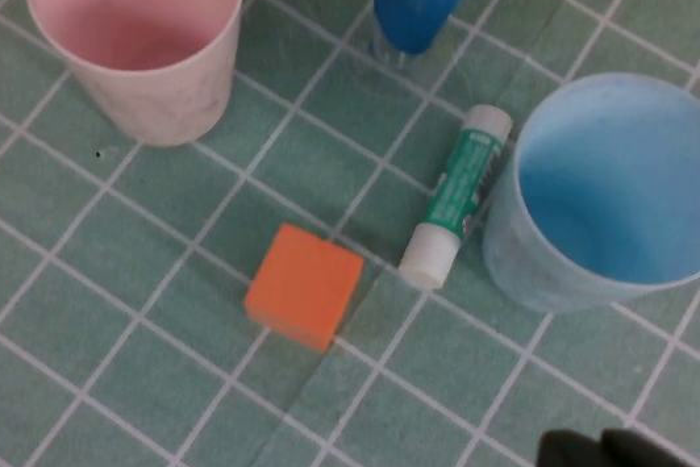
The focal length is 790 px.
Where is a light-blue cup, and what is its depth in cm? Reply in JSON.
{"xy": [601, 207], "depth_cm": 36.7}
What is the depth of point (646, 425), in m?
0.348
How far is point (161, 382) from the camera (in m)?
0.349
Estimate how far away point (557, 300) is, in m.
0.334
